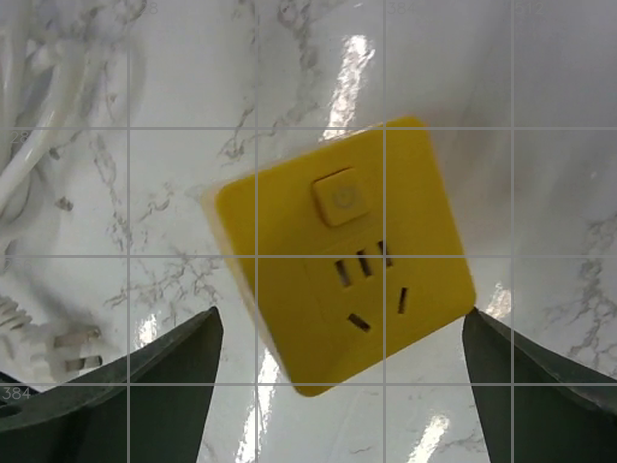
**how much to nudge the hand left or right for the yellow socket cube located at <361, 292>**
For the yellow socket cube located at <361, 292>: 0.6 cm right.

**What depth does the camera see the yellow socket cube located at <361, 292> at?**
Estimated at 12.3 cm.

